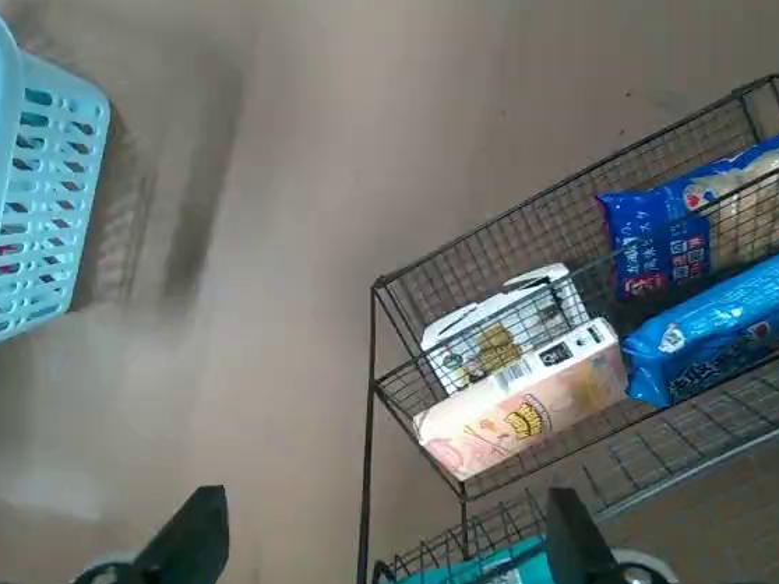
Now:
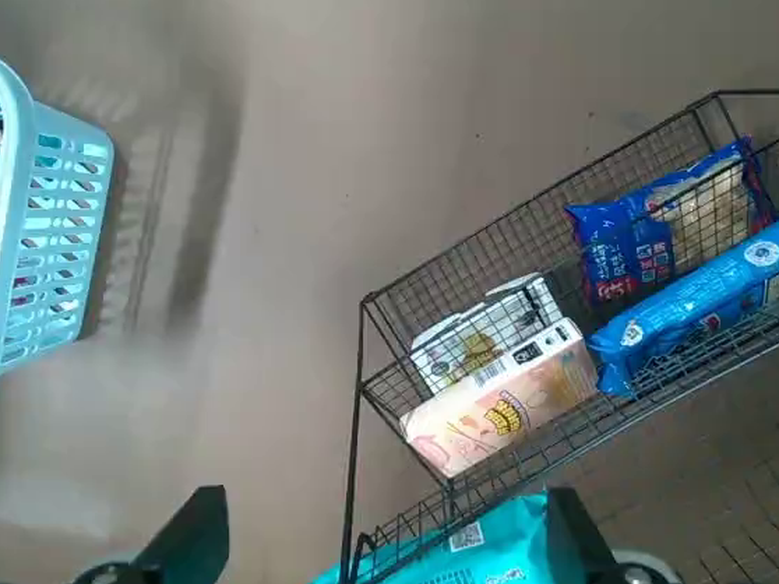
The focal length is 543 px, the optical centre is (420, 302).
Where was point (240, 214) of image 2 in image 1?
[245, 186]
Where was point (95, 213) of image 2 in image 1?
[89, 177]
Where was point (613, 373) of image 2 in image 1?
[644, 378]
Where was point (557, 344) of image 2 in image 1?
[589, 346]
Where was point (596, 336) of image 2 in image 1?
[632, 339]
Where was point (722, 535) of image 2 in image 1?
[736, 545]
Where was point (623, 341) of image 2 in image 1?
[662, 347]
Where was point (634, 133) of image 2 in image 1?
[673, 118]
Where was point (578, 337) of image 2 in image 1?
[613, 340]
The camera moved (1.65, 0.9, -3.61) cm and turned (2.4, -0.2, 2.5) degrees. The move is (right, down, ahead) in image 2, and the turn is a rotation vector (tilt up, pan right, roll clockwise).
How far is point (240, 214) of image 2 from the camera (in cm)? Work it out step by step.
Same point in image 1: (245, 186)
Lens distortion: small
Without the rotation = (245, 186) rotated by (-2.4, 0.2, -2.5) degrees = (244, 217)
Shift in x = 244 - 240 = 4 px, too small to triangulate
Depth ≈ 60.6 cm
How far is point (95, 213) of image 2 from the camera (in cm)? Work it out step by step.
Same point in image 1: (89, 177)
Lens distortion: small
Without the rotation = (89, 177) rotated by (-2.4, 0.2, -2.5) degrees = (90, 215)
Shift in x = 90 - 95 = -5 px, too small to triangulate
Depth ≈ 59.0 cm
